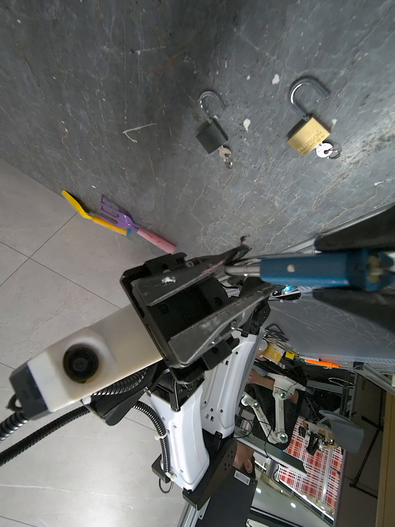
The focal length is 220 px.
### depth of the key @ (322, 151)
0.263 meters

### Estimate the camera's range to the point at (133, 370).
0.155 meters

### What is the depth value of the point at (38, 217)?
0.680 meters

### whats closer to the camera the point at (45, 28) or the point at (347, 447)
the point at (45, 28)

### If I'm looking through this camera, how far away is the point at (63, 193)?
0.603 meters

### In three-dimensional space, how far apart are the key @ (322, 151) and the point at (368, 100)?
0.055 meters

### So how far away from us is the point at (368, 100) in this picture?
0.216 meters

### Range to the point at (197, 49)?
0.239 meters

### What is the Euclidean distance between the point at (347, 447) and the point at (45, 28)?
3.300 meters

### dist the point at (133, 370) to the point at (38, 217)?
0.701 meters

